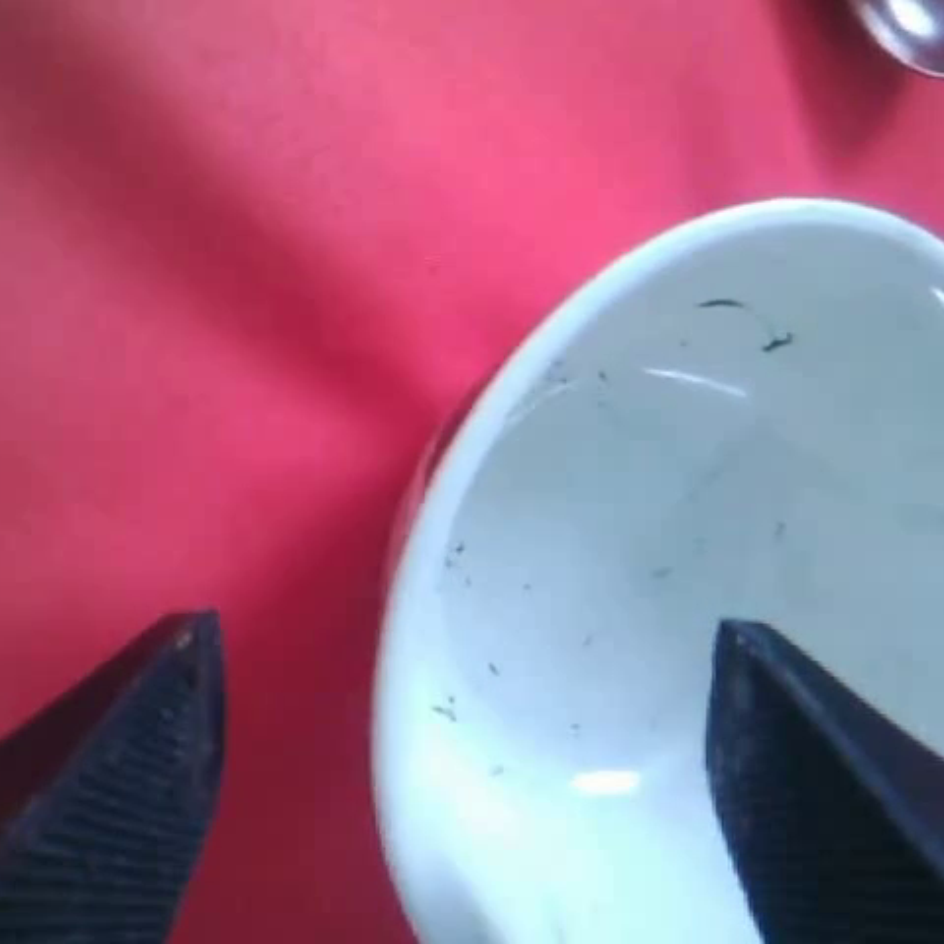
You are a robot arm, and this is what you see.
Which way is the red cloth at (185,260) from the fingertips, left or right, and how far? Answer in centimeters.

My estimate is 4.4 centimeters to the left.

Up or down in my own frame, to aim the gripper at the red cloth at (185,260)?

It's up in the gripper's frame.

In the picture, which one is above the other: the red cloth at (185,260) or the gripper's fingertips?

The red cloth at (185,260) appears above the gripper's fingertips in the picture.

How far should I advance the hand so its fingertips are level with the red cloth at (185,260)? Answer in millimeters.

45 millimeters from the fingertips.

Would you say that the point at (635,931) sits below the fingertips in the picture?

Yes.

